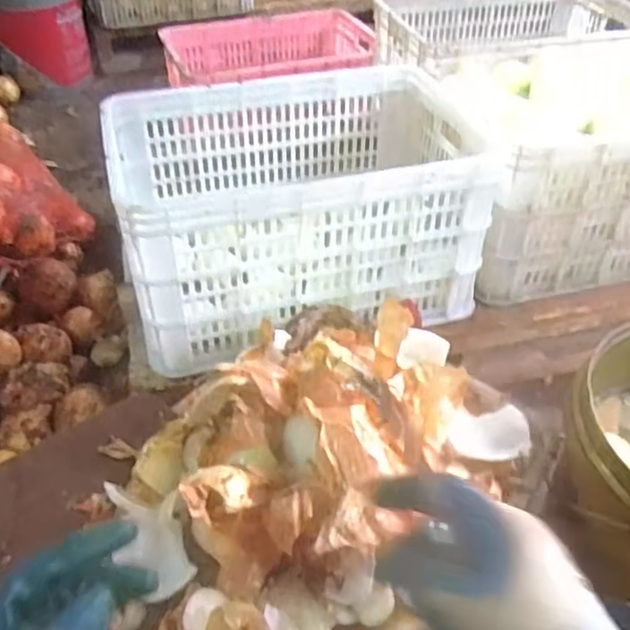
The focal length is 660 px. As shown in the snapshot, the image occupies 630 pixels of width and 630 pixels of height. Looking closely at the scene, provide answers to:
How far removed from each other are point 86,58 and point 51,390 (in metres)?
1.458

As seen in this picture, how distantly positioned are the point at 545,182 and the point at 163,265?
559mm

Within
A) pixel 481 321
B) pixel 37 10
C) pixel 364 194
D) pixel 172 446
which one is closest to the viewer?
pixel 172 446

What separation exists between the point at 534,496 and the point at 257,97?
783 millimetres

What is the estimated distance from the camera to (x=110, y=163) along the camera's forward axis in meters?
0.838

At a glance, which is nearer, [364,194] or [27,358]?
[364,194]

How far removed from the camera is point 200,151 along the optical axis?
112.7 cm

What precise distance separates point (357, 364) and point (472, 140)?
0.532 metres

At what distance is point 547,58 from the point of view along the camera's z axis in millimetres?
1178

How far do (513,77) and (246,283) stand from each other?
60.4 cm

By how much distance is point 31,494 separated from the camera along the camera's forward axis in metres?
0.642

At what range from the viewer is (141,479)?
62.6 centimetres

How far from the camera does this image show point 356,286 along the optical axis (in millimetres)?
958

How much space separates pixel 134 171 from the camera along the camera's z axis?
3.508 ft

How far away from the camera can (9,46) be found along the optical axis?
199.6 cm

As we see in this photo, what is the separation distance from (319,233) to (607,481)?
45.9 centimetres

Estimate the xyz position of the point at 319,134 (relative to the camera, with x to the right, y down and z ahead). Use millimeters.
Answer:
(7, -327, 1190)

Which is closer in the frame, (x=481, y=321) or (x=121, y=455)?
(x=121, y=455)

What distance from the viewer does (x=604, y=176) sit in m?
0.975

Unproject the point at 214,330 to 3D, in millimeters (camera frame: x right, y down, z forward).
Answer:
(-143, 22, 934)

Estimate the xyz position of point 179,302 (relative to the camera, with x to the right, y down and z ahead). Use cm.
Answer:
(-18.1, -1.7, 87.4)

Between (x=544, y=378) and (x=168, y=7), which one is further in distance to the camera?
(x=168, y=7)

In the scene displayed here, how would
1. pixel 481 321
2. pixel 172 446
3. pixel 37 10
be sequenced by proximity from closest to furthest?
pixel 172 446
pixel 481 321
pixel 37 10
